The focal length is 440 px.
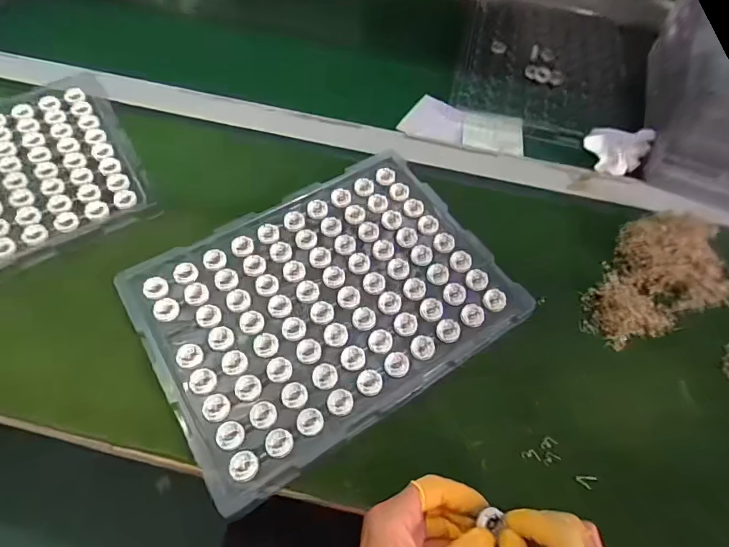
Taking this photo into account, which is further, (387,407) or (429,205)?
(429,205)

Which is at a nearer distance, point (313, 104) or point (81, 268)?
point (81, 268)

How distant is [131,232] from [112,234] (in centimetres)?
1.9

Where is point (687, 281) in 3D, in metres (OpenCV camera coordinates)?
(0.351, 0.008, 0.477)

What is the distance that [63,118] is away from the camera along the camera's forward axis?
547mm

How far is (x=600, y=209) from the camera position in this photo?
47.5 cm

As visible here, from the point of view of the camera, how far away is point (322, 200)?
19.92 inches

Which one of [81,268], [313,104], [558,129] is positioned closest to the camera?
[81,268]

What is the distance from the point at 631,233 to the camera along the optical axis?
1.650ft

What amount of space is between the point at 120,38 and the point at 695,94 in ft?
2.511

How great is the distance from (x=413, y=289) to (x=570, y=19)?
0.654 m

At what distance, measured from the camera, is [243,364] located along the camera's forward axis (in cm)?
40.8

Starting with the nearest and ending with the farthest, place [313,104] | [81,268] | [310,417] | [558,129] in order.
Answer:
[310,417]
[81,268]
[558,129]
[313,104]

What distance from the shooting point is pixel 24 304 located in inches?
17.33

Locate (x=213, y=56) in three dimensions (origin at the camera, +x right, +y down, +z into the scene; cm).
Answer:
(-23.4, -33.6, 68.0)

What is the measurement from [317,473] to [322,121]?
0.426m

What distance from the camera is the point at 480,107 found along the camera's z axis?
645mm

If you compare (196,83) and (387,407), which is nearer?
(387,407)

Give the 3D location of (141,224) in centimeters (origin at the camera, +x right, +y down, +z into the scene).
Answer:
(-24.5, -5.4, 48.3)

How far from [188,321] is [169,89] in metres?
0.354

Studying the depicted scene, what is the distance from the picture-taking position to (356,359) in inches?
16.39

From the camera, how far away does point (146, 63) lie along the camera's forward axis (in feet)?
2.214

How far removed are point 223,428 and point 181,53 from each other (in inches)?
22.89
